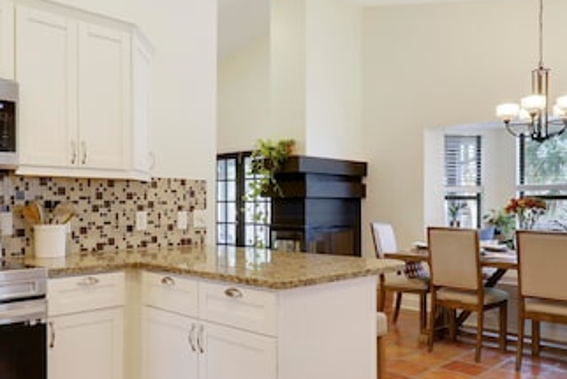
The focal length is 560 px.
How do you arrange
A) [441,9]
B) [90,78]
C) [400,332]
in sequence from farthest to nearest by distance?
[441,9] > [400,332] > [90,78]

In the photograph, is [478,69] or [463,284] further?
[478,69]

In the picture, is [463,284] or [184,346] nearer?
[184,346]

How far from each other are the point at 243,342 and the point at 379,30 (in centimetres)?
504

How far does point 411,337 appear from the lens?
16.0 feet

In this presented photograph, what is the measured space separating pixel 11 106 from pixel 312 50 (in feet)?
12.4

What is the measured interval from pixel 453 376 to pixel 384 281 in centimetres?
138

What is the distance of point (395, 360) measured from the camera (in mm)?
4163

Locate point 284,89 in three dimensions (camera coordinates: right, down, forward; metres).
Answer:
(0.00, -1.04, 5.94)

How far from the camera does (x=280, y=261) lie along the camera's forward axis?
8.61 ft

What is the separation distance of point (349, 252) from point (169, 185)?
10.7 ft

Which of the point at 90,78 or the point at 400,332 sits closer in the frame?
the point at 90,78

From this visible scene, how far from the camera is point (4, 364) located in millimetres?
2185

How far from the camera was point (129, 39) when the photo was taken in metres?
3.09

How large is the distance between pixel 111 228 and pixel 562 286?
9.66ft

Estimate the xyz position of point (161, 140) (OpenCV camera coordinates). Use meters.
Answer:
(-0.77, -0.31, 3.51)

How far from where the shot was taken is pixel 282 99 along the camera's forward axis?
5.95 meters

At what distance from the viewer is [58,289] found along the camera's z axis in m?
2.43

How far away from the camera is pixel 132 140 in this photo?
121 inches

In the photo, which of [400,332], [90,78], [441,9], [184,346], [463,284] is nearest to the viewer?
[184,346]

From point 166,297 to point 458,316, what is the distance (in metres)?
3.16

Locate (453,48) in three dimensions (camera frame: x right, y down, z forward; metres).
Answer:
(1.74, -1.44, 5.90)

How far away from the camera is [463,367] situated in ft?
13.1
